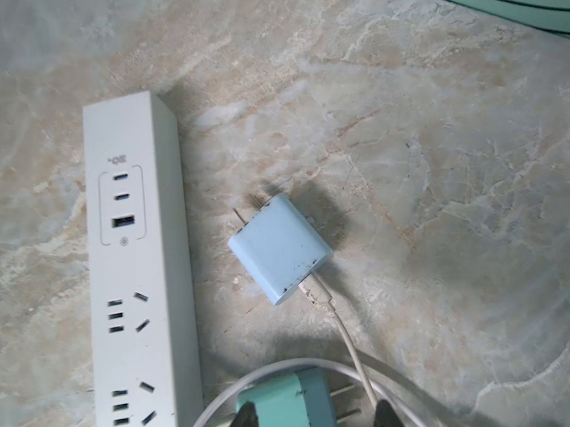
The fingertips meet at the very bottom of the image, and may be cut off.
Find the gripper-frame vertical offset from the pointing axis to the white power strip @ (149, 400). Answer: down 2.1 inches
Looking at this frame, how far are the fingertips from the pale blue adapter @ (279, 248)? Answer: around 3.5 inches
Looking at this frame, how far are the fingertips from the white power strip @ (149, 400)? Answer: around 4.4 inches
